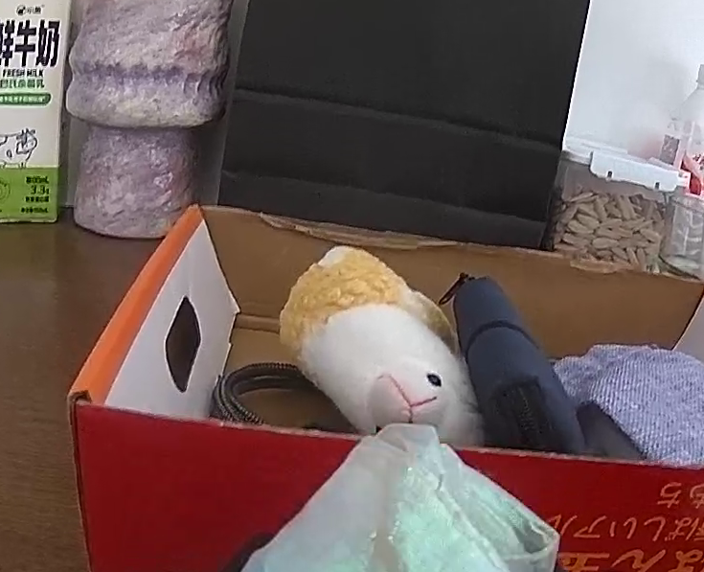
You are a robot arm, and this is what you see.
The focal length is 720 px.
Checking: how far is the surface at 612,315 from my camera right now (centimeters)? 43.4cm
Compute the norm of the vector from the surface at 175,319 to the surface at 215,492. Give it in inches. 4.7in
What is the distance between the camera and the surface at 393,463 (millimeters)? 115mm
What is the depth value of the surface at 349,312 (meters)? 0.293m
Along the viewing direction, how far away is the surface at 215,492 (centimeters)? 19.9cm
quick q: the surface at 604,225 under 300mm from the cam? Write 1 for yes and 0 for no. 0
